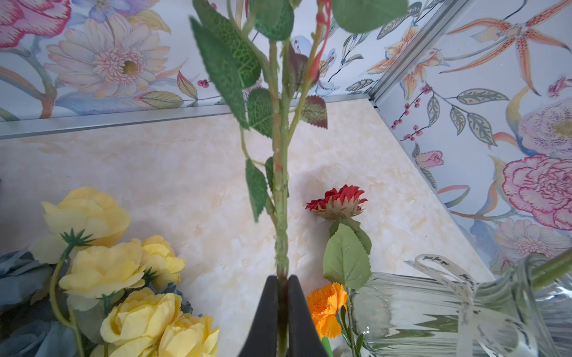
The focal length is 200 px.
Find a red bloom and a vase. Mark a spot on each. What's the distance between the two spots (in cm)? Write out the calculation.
Red bloom: at (338, 205), depth ≈ 30.7 cm
Vase: at (406, 309), depth ≈ 23.5 cm
Difference across the image ≈ 12.0 cm
Depth difference = 30.7 - 23.5 = 7.2 cm
Distance = sqrt(difference across the image^2 + depth difference^2) = sqrt(12.0^2 + 7.2^2) = 14.0 cm
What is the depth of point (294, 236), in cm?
32.5
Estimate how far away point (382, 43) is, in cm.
47.9
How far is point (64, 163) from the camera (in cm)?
25.9
